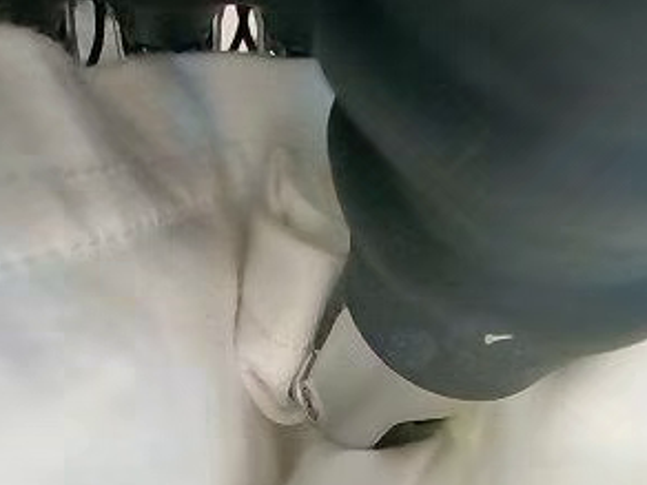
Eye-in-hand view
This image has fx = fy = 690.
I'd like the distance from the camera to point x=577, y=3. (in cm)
6
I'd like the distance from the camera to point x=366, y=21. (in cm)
7
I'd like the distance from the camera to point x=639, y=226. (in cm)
7
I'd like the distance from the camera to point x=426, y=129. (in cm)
7
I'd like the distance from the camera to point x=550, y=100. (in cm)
6
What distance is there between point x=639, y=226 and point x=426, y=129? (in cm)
2
